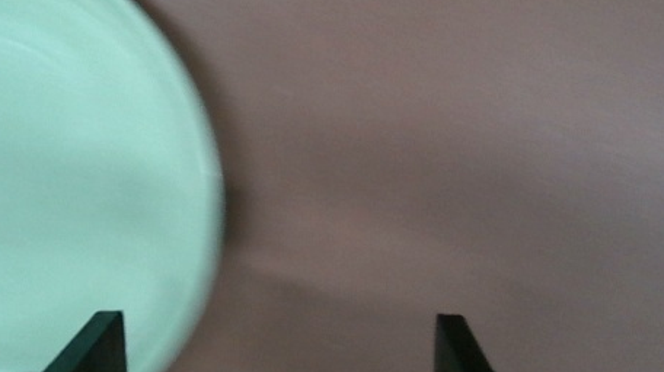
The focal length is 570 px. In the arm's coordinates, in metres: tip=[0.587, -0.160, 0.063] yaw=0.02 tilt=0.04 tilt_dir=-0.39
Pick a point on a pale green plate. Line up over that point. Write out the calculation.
Pale green plate: pixel (40, 115)
Going straight down, the gripper lands at: (283, 270)
Gap right in the picture ≈ -0.091 m
Gap up in the picture ≈ 0.067 m
Picture right, in the arm's axes = (cos(yaw), sin(yaw)) = (cos(0.02), sin(0.02)) = (1.000, 0.020)
Picture up, in the arm's axes = (-sin(yaw), cos(yaw)) = (-0.020, 1.000)
Move = gap right × picture right + gap up × picture up = -0.091 × (1.000, 0.020) + 0.067 × (-0.020, 1.000) = (-0.092, 0.065) m
Goal = tip + move = (0.587, -0.160) + (-0.092, 0.065) = (0.495, -0.095) m
Length of the move = √((-0.092)² + 0.065²) = 0.113 m
Already lined up (within 0.02 m)? 0.113 ≥ 0.02, so no
